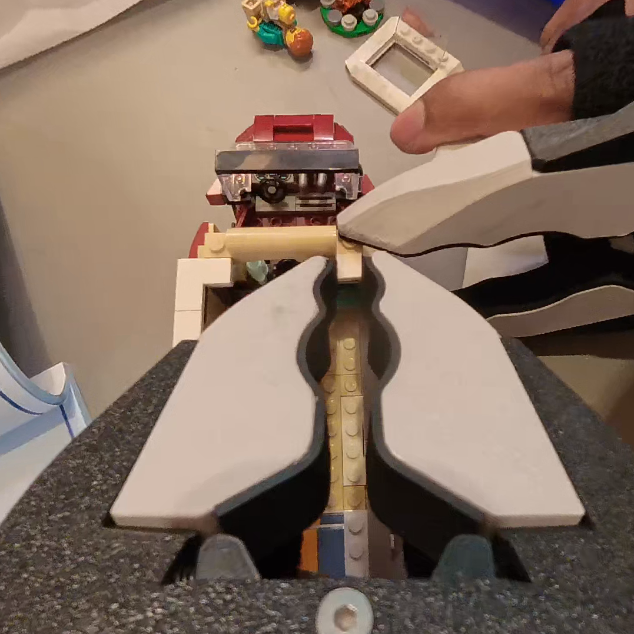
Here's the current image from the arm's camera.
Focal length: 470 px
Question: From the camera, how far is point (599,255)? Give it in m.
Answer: 0.153 meters

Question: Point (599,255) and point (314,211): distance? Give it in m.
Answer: 0.099 meters

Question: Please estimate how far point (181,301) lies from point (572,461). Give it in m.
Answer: 0.111 meters

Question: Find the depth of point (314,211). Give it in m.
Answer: 0.165 meters

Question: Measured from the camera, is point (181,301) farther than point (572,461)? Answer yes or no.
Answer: yes

